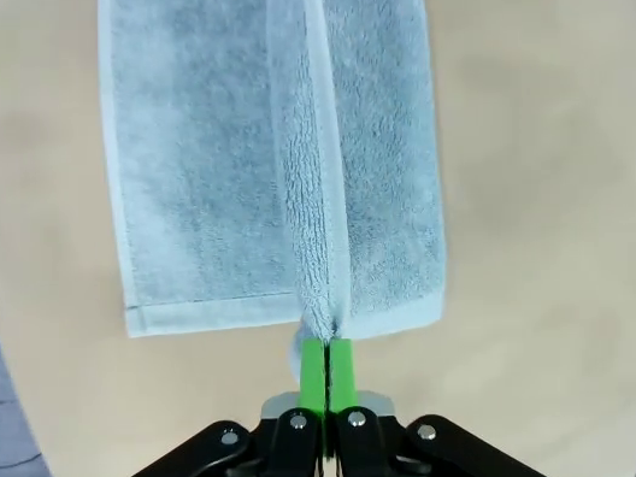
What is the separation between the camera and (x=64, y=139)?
0.21m

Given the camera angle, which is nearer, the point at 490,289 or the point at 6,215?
the point at 6,215

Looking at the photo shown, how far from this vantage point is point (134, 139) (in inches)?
8.53

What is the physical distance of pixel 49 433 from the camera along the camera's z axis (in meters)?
0.24

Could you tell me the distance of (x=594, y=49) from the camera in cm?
26.3

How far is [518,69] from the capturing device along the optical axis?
25.3 cm

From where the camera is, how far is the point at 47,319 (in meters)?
0.23

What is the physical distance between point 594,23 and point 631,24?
0.05 meters

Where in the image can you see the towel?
(275, 134)

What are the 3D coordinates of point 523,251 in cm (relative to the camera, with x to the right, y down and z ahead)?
(14.2, 0.8, 28.0)

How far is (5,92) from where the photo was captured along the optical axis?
195 millimetres

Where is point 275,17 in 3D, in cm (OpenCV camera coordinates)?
(-2.4, -12.0, 21.7)

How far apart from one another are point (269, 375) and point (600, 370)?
29.7 cm

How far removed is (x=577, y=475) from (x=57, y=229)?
51.4 cm

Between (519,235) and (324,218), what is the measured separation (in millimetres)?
184

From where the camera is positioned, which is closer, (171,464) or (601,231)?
(171,464)

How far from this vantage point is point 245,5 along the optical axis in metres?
0.21

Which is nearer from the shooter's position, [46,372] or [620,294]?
[46,372]
